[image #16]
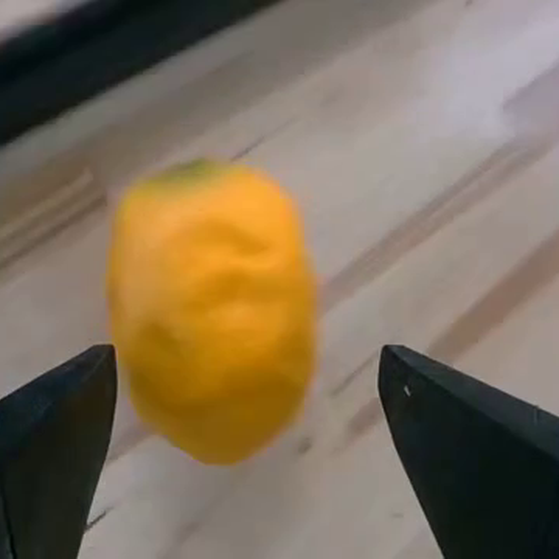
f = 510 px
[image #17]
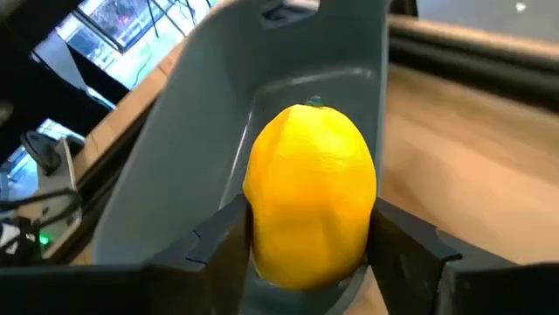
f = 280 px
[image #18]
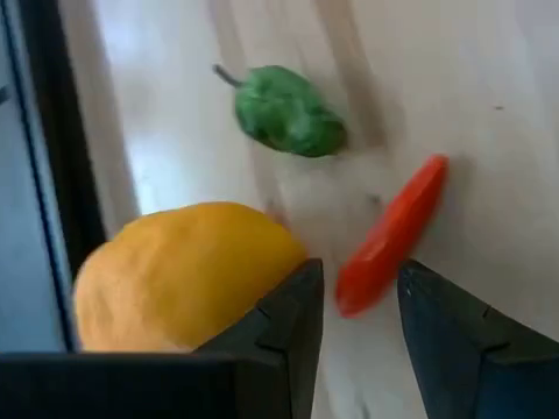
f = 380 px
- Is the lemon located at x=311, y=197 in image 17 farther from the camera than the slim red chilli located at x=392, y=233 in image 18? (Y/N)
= N
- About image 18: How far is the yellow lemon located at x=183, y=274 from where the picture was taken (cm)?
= 9.3
